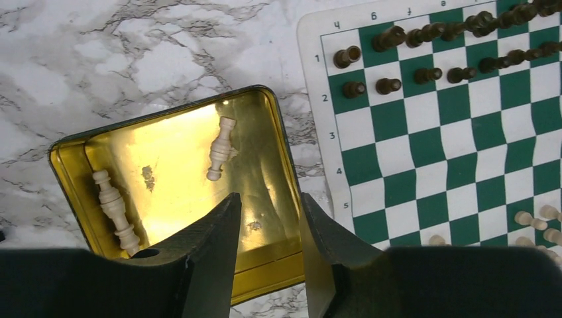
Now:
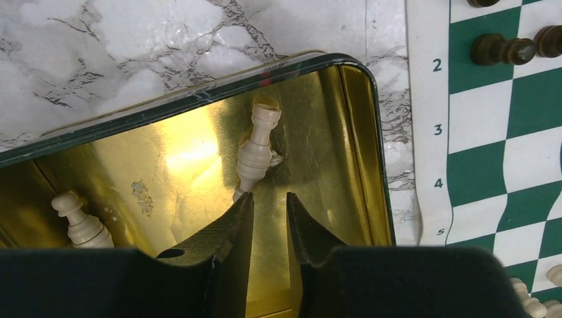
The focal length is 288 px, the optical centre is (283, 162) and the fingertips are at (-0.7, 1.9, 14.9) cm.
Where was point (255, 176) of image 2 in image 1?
[222, 159]
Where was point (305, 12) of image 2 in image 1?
[249, 69]
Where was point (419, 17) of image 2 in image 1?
[310, 72]
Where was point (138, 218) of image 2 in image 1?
[144, 193]
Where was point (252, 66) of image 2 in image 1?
[217, 93]
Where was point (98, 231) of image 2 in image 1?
[117, 197]
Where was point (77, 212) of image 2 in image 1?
[106, 183]
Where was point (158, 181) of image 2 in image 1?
[159, 166]
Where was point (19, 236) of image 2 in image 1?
[71, 194]
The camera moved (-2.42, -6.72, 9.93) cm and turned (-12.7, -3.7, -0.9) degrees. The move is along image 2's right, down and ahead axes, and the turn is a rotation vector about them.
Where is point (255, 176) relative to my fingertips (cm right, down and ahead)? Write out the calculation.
Match in image 1: (222, 159)
Lens distortion: small
Without the rotation = (222, 159) rotated by (12.7, 3.7, 0.9) degrees = (240, 93)
Disparity in y = 93 − 176 = -83 px
Pixels from centre = 93 − 162 = -69 px
Depth = (focal length × move down − pixels from centre × move ahead) ÷ disparity = (288 × (-6.72) − (-69) × 9.93) ÷ (-83) = (-1935.36 − (-685.17)) ÷ (-83) = -1250.19 ÷ (-83) = 15.1 cm
Right of the camera = (x − centre x) × depth ÷ focal length = (255 − 283) × 15.1 ÷ 288 = -1.5 cm
Down from the camera = (y − centre y) × depth ÷ focal length = (176 − 162) × 15.1 ÷ 288 = 0.7 cm
From the fingertips = (right, down, depth) − fingertips = (-1.5, 0.7, 15.1) − (-0.7, 1.9, 14.9) = (-0.8, -1.2, 0.2) cm
Would closing now pinch that exact spot? maybe
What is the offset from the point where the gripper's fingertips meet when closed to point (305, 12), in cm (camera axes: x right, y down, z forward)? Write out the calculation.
Match in image 1: (249, 69)
Lens distortion: small
Without the rotation = (249, 69) rotated by (12.7, 3.7, 0.9) degrees = (267, -8)
Disparity in x = 267 − 305 = -38 px
Pixels from centre = 267 − 283 = -16 px
Depth = (focal length × move right − pixels from centre × move ahead) ÷ disparity = (288 × (-2.42) − (-16) × 9.93) ÷ (-38) = (-696.96 − (-158.88)) ÷ (-38) = -538.08 ÷ (-38) = 14.2 cm
Right of the camera = (x − centre x) × depth ÷ focal length = (305 − 283) × 14.2 ÷ 288 = 1.1 cm
Down from the camera = (y − centre y) × depth ÷ focal length = (12 − 162) × 14.2 ÷ 288 = -7.4 cm
From the fingertips = (right, down, depth) − fingertips = (1.1, -7.4, 14.2) − (-0.7, 1.9, 14.9) = (1.8, -9.3, -0.7) cm
Would closing now pinch that exact spot? no
